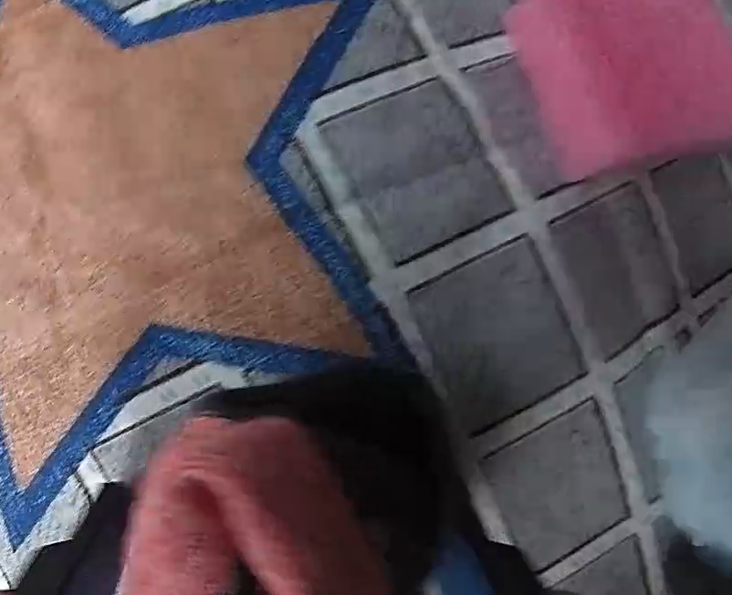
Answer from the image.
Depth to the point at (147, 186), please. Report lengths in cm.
11.3 centimeters
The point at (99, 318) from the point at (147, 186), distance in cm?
3.1 centimeters
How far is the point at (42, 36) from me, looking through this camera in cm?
10.9 centimeters
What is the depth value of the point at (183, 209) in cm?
11.4 centimeters
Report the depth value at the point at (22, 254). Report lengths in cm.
10.7 centimeters
